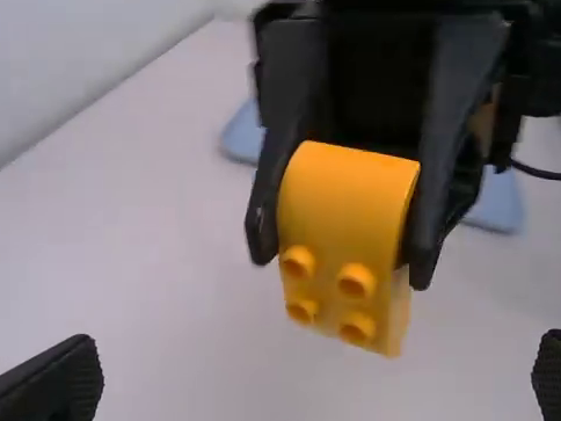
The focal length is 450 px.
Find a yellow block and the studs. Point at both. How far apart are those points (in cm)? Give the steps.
Yellow block: at (341, 223), depth ≈ 10.3 cm
Studs: at (356, 282), depth ≈ 10.3 cm
Offset in the image plane ≈ 1.4 cm
Depth offset = 10.3 − 10.3 = 0.0 cm
Straight-line distance = √(offset in the image plane² + depth offset²) = √(1.4² + 0.0²) = 1.4 cm
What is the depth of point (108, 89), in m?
0.648
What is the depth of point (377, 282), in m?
0.103
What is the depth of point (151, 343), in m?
0.343
